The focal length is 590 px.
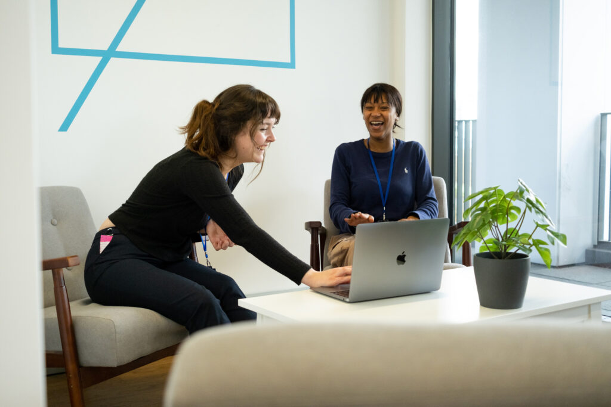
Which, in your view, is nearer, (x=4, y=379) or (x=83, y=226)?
(x=4, y=379)

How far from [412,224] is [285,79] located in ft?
7.39

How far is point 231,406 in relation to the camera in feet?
1.37

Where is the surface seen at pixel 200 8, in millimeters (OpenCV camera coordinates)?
(-602, -1118, 3361)

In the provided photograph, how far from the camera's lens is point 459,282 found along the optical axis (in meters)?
2.01

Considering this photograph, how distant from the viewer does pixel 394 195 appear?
117 inches

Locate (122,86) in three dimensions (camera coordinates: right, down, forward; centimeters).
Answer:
(-98, -63, 315)

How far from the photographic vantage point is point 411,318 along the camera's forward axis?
1517mm

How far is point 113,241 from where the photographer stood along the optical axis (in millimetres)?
2225

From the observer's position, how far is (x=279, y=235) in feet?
12.3

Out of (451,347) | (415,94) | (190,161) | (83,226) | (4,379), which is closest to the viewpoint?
(451,347)

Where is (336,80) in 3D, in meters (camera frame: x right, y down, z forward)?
(0.21, -0.82, 3.91)

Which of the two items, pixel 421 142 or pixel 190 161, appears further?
pixel 421 142

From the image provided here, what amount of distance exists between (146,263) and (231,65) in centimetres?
166

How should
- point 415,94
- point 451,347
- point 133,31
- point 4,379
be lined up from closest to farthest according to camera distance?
point 451,347
point 4,379
point 133,31
point 415,94

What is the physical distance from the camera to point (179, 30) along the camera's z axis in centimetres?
330

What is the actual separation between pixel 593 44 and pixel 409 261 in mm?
2014

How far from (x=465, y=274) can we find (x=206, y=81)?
195 cm

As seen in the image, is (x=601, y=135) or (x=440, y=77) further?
(x=440, y=77)

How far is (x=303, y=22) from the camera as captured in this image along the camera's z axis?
3.74 metres

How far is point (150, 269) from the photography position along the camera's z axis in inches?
85.3

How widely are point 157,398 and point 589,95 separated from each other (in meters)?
2.59

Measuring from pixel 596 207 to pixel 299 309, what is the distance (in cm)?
212
